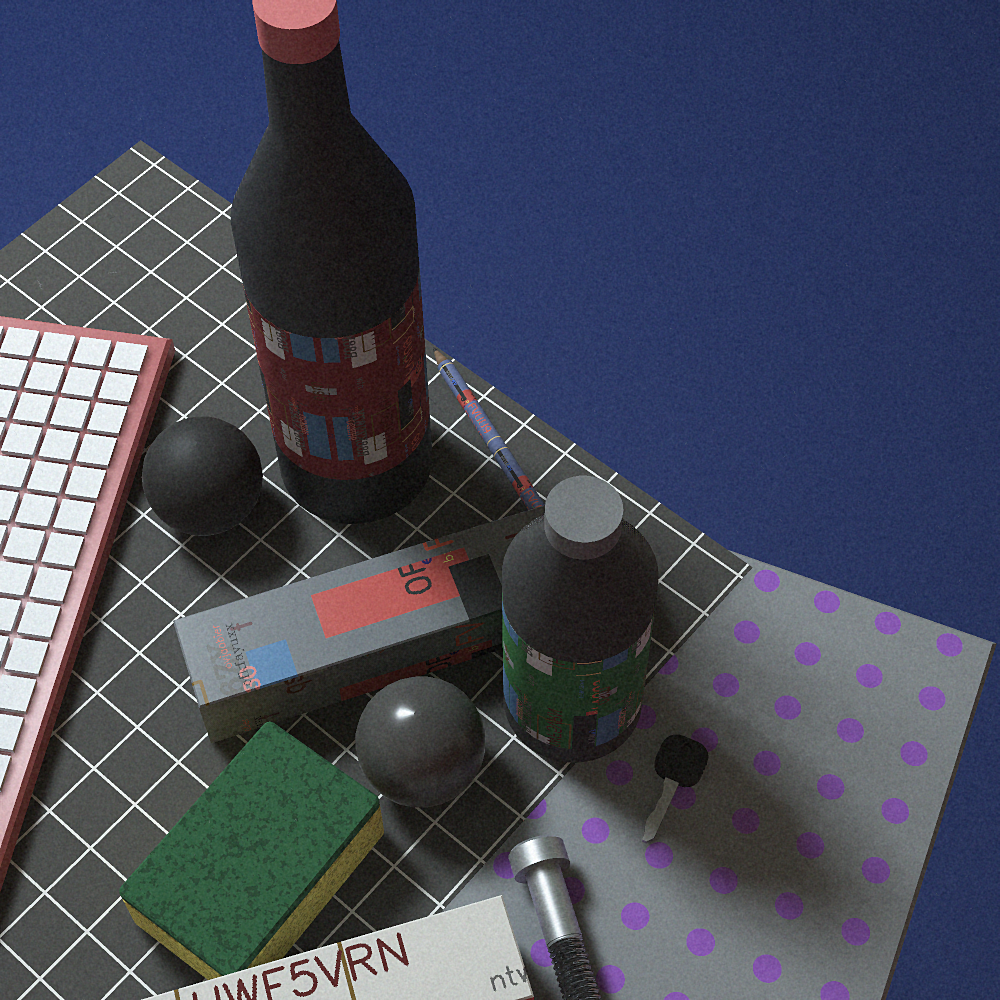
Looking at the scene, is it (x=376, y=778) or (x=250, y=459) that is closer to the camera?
(x=376, y=778)

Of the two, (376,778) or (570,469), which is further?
(570,469)

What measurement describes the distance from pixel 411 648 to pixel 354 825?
0.295 feet

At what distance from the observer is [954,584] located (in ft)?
5.411

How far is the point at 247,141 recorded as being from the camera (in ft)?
6.348

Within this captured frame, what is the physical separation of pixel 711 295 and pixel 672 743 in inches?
41.20

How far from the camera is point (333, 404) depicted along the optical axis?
2.664 feet

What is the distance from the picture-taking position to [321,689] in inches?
32.71

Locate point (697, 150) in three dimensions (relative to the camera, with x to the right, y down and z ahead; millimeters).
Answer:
(205, -364, 1924)

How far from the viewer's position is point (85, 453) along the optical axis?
901 millimetres

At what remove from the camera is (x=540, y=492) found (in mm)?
907

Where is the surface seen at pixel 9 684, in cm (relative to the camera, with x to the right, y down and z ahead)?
(-22.1, 8.3, 83.5)

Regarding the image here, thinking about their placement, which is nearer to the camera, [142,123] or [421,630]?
[421,630]

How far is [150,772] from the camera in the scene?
830 mm

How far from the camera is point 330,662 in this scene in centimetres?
81.6

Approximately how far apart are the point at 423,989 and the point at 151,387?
347 mm

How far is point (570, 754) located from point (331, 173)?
280mm
